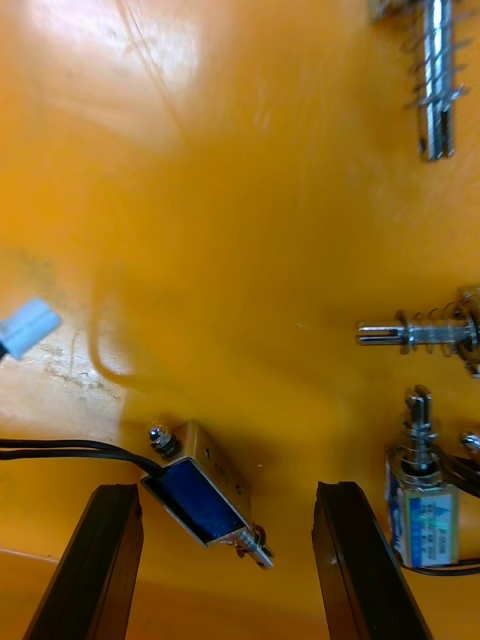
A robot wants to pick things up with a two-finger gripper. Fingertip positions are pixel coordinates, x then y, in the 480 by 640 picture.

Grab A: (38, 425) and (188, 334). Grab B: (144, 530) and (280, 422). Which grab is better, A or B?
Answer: B

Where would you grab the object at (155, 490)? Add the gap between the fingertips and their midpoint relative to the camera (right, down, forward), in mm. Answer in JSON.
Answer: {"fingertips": [[165, 525], [279, 463]], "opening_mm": 41, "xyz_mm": [-3, 52, 109]}

